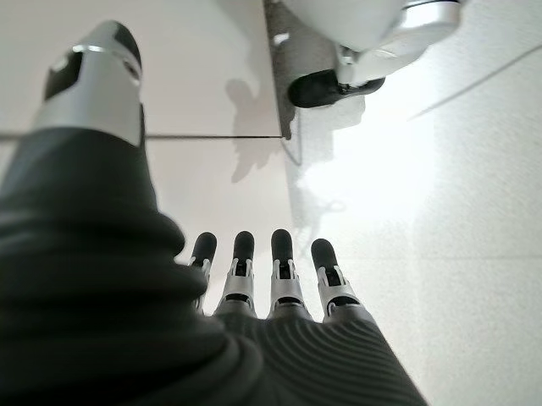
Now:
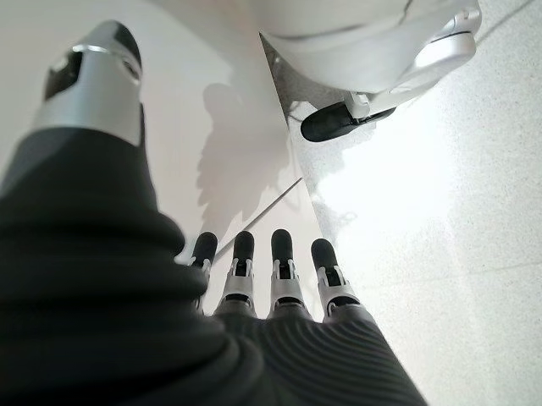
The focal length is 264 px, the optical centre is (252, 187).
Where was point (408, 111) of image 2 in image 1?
[397, 90]
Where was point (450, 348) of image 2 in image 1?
[390, 325]
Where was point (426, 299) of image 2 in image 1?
[376, 276]
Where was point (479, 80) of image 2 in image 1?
[470, 70]
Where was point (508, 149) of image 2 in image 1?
[482, 143]
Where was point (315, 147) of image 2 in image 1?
[302, 117]
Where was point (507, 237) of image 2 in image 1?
[463, 229]
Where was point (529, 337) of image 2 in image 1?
[465, 327]
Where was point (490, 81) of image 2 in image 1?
[480, 73]
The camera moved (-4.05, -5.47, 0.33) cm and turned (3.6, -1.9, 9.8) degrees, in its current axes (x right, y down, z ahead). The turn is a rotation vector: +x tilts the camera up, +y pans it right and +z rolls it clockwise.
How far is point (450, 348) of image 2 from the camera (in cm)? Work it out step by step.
Same point in image 1: (390, 325)
Lens distortion: too large to triangulate
Estimated depth ≈ 60.9 cm
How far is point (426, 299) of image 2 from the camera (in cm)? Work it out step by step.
Same point in image 1: (376, 276)
Lens distortion: too large to triangulate
Estimated depth ≈ 60.6 cm
